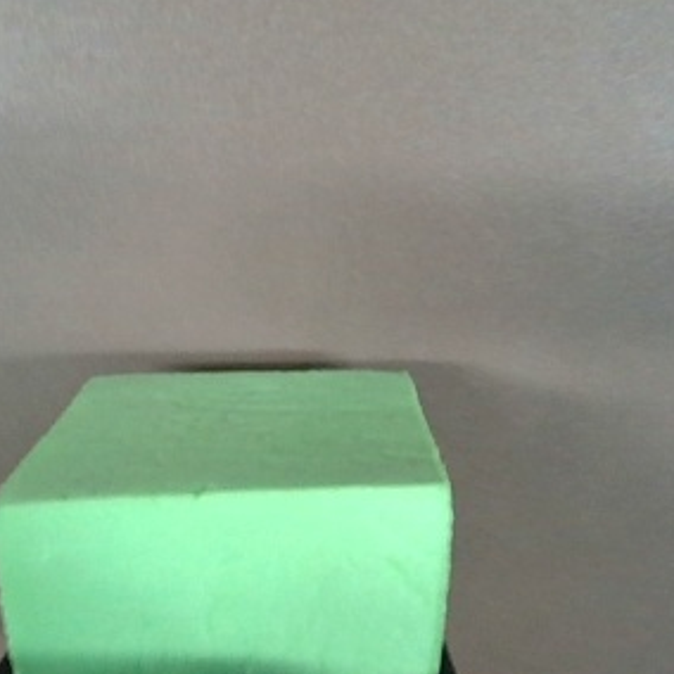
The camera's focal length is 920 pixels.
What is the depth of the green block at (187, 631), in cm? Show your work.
True size ≈ 5.8 cm
Edges: (8, 637), (443, 623)
Size in the image = sqrt((443 - 8)^2 + (637 - 623)^2) = 435 px
Depth = focal length * true size / size in the image = 920 * 5.8 / 435 = 12.3 cm
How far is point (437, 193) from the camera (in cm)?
19.0
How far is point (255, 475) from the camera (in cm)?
12.1
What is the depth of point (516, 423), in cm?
20.0
